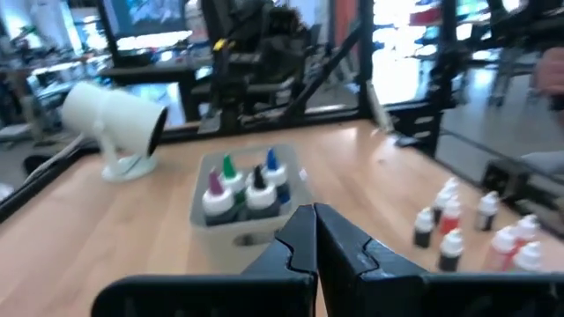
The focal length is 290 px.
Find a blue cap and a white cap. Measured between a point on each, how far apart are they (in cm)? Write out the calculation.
Blue cap: at (273, 166), depth ≈ 30.7 cm
White cap: at (453, 242), depth ≈ 28.1 cm
Offset in the image plane ≈ 19.4 cm
Depth offset = 30.7 - 28.1 = 2.6 cm
Straight-line distance = sqrt(offset in the image plane^2 + depth offset^2) = sqrt(19.4^2 + 2.6^2) = 19.6 cm
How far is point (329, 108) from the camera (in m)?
0.842
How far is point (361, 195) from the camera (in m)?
0.443
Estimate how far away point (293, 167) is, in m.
0.400
